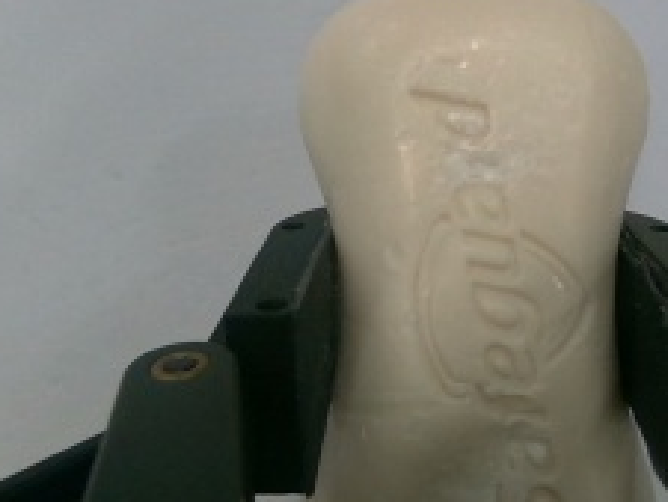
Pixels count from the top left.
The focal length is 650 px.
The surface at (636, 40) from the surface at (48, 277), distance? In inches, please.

Roughly 5.7 inches in a straight line.

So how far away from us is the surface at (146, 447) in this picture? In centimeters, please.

It's about 6.4 centimeters away.

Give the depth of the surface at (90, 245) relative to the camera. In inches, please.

Its depth is about 5.9 inches.

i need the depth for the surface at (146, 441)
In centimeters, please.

It's 6.5 centimeters away.

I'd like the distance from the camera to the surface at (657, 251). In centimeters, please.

Estimated at 8.6 centimeters.

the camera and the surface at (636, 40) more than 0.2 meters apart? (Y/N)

N

